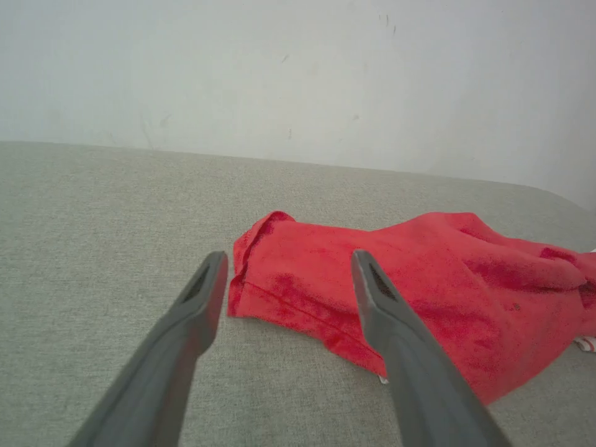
Seen from the camera, of point x=575, y=394 and point x=263, y=92 the further one is point x=263, y=92.
The picture puts point x=454, y=239 at a depth of 8.3 inches.
distance from point x=80, y=243 to point x=575, y=394 is roughly 15.7 inches
The distance from the camera to point x=71, y=243 exceeds that to point x=303, y=357 by 1.7 inches.
Between point x=111, y=162 and point x=263, y=92, the distance is 11.9 inches.
Seen from the camera, point x=111, y=162 lies at a depth of 14.4 inches.
From the viewpoint of this photo, point x=80, y=243 is 9.3 inches away.
The 3D distance between point x=454, y=239 and point x=71, y=243 comes to 11.3 inches.
